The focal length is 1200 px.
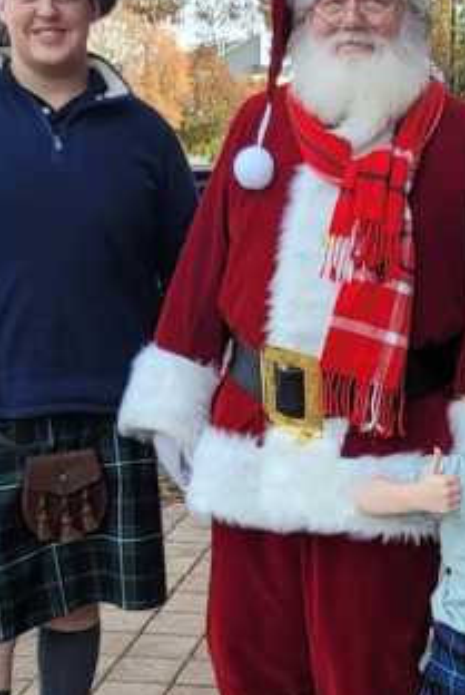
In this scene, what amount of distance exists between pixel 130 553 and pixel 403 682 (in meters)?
0.67

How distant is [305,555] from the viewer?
2.48 m

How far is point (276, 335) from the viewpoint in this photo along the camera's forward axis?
7.90 feet

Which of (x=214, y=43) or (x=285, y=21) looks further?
(x=214, y=43)

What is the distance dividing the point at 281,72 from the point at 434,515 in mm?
1025

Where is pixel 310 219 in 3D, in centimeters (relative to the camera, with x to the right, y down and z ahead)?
(16, -26, 240)

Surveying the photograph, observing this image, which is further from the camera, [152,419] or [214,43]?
[214,43]

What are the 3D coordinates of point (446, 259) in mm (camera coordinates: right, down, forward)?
(429, -177, 2375)

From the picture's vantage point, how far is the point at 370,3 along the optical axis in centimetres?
239

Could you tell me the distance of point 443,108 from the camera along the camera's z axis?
2.44 meters

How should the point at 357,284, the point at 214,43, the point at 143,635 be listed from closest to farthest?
the point at 357,284 < the point at 143,635 < the point at 214,43

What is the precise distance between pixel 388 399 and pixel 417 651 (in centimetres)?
56

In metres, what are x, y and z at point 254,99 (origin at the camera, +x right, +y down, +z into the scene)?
(0.05, -0.55, 2.62)

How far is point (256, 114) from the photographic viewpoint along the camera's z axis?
2549 millimetres

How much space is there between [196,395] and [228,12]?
62.0ft

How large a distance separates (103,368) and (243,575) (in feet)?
1.76

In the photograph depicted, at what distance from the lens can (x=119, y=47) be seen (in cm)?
5087

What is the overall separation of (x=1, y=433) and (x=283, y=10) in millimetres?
1079

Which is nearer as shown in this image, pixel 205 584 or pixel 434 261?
pixel 434 261

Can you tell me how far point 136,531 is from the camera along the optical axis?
2.74 meters

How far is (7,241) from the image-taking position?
2.55 meters

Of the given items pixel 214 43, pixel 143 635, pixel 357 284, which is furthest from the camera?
pixel 214 43

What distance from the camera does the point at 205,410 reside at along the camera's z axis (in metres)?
2.58
